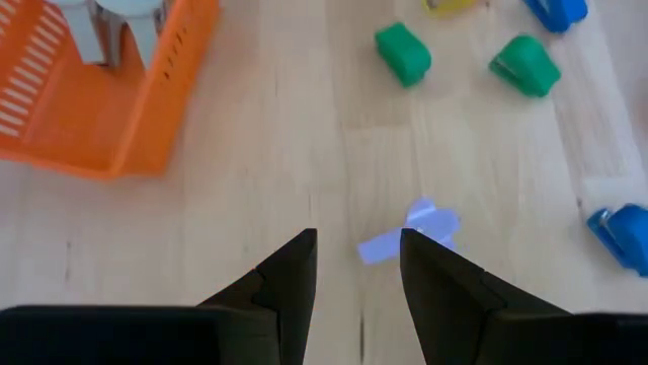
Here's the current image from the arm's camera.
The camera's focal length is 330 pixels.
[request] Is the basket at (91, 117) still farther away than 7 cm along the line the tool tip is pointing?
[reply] yes
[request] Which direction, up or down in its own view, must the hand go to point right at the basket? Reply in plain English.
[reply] Go up to aim at the basket.
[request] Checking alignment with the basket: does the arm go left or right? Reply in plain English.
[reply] It's left for the basket.
